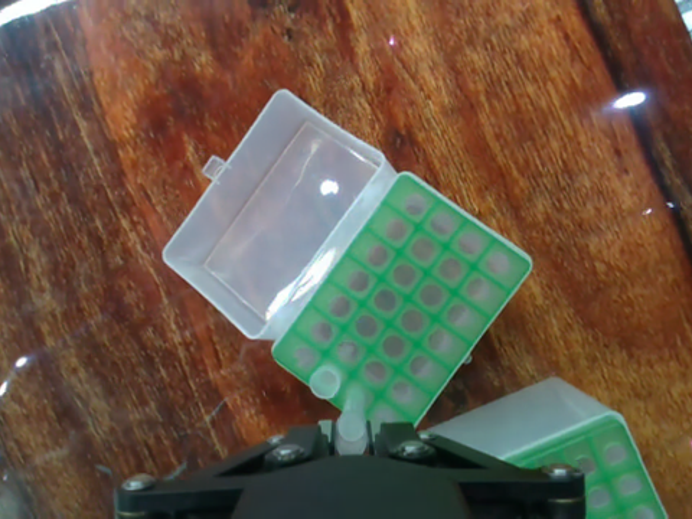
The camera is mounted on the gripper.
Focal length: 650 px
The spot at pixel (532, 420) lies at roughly 38.2 centimetres from the camera.
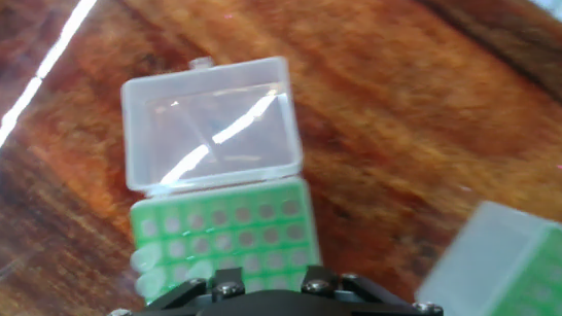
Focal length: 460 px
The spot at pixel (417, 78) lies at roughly 44.3 centimetres from the camera.
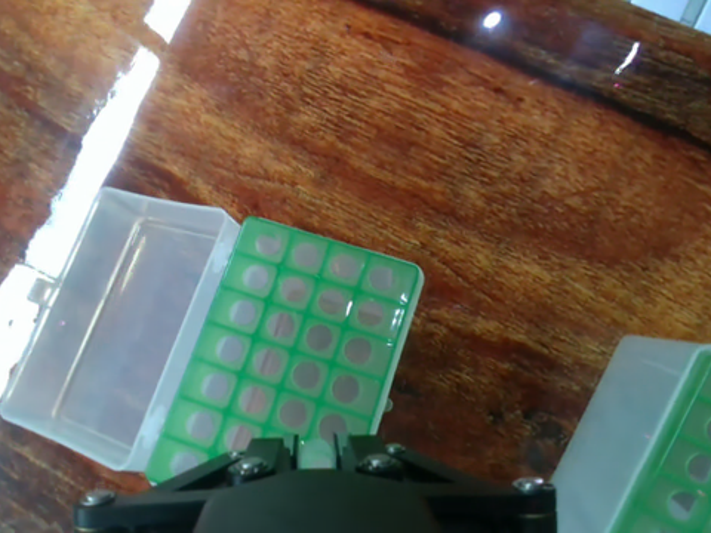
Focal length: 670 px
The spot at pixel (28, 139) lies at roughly 45.3 centimetres from the camera.
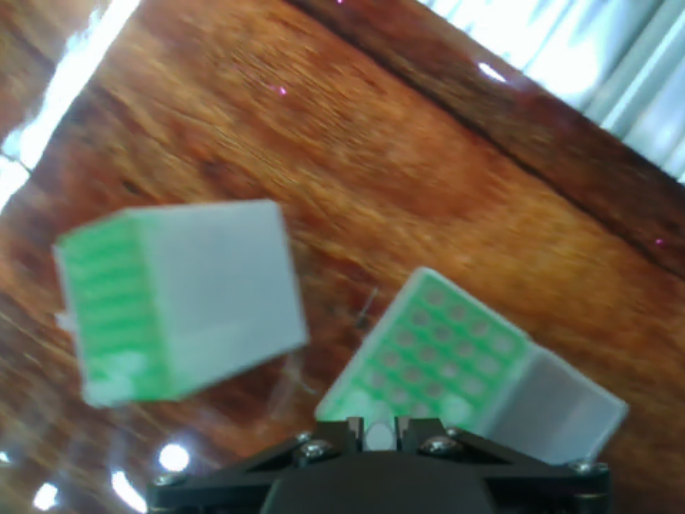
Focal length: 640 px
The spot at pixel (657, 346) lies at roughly 53.6 centimetres from the camera.
